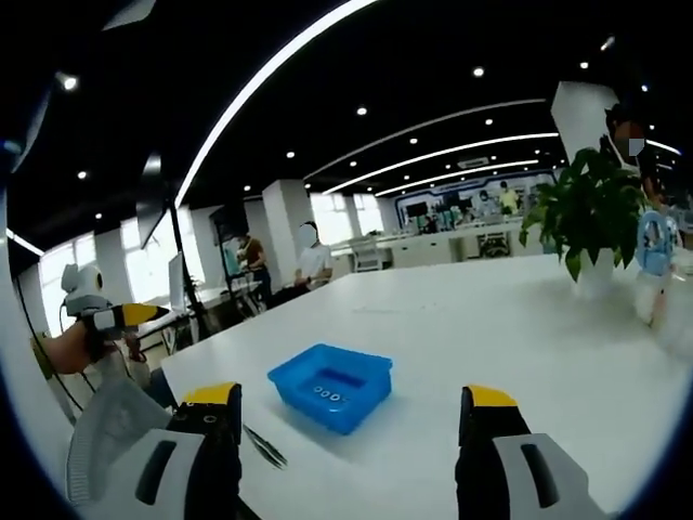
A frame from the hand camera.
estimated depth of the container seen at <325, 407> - 23.9 cm
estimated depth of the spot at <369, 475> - 17.2 cm
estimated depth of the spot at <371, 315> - 64.3 cm
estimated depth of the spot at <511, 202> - 387.5 cm
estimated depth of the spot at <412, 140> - 369.2 cm
